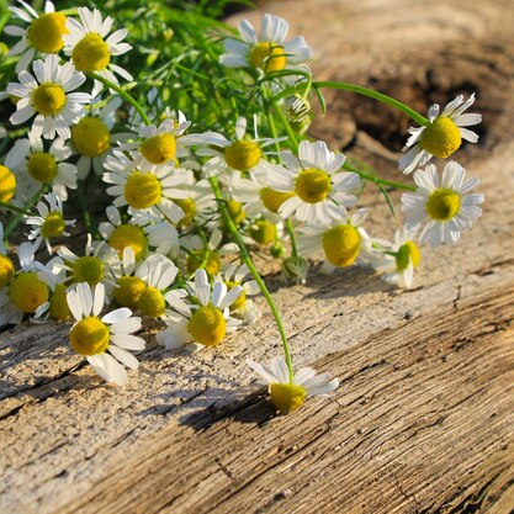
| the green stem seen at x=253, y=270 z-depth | 27.7 centimeters |
